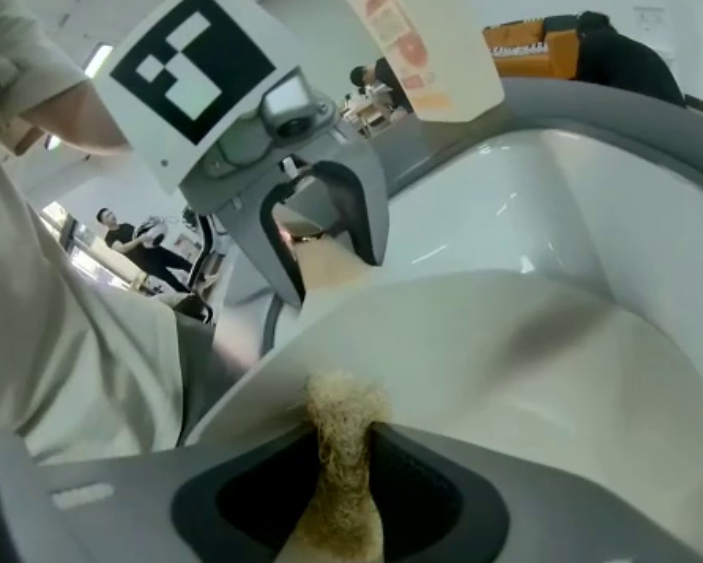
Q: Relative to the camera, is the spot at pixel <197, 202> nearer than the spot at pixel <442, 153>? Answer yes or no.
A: yes
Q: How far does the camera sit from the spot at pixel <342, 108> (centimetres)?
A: About 345.8 centimeters from the camera.
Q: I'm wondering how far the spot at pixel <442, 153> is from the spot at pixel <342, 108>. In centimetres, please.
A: About 422.8 centimeters apart.
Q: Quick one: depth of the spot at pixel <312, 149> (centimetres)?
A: Somewhere near 13.0 centimeters.
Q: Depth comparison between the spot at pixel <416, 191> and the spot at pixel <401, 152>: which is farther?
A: The spot at pixel <401, 152>, by depth.
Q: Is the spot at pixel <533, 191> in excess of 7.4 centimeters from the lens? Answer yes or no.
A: yes
